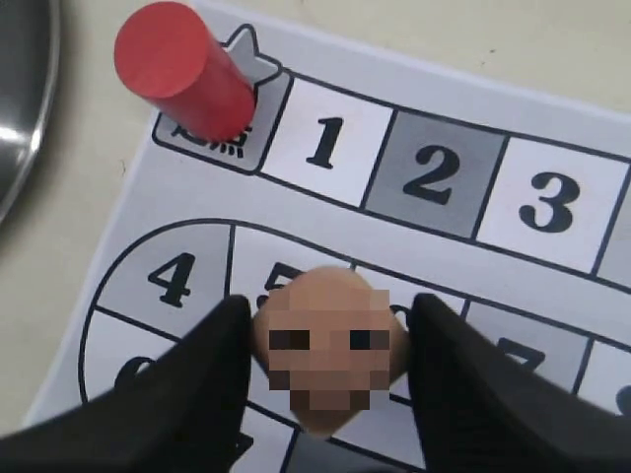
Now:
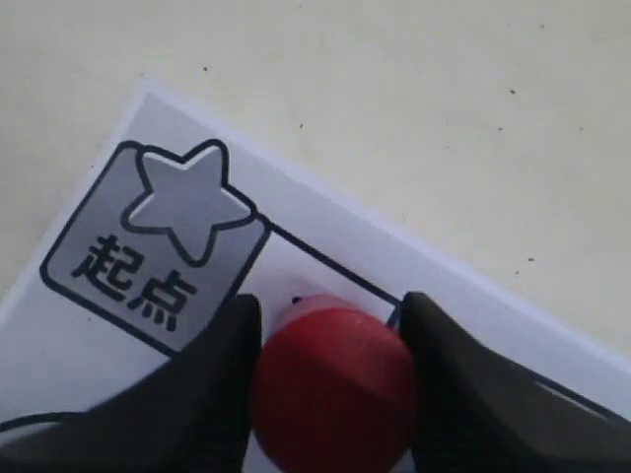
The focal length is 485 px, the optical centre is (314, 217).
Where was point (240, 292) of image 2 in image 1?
[280, 124]
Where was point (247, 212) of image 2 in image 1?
[276, 69]
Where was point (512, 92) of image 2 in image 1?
out of view
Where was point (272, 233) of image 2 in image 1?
[295, 79]
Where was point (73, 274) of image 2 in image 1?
[172, 134]
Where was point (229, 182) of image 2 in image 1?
[260, 51]
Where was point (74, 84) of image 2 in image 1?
hidden
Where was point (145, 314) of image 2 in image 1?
[222, 151]
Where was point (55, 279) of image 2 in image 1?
[162, 140]
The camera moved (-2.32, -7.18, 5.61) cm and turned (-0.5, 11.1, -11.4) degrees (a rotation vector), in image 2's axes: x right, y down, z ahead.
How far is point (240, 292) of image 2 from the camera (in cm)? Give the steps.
Same point in image 1: (280, 124)
Lens distortion: small
Corrected for the turn = (280, 124) rotated by (0.5, -11.1, 11.4) degrees = (204, 102)
Disparity in y = 102 − 292 = -190 px
Pixels from centre = 102 − 217 = -115 px
Depth = (focal length × move down − pixels from centre × move ahead) / disparity = (485 × (-7.18) − (-115) × 5.61) / (-190) = (-3482.3 − (-645.15)) / (-190) = -2837.15 / (-190) = 14.9 cm
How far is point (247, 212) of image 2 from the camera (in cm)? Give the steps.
Same point in image 1: (276, 69)
Lens distortion: small
Corrected for the turn = (276, 69) rotated by (0.5, -11.1, 11.4) degrees = (211, 46)
Disparity in y = 46 − 212 = -166 px
Pixels from centre = 46 − 217 = -171 px
Depth = (focal length × move down − pixels from centre × move ahead) / disparity = (485 × (-7.18) − (-171) × 5.61) / (-166) = (-3482.3 − (-959.31)) / (-166) = -2522.99 / (-166) = 15.2 cm
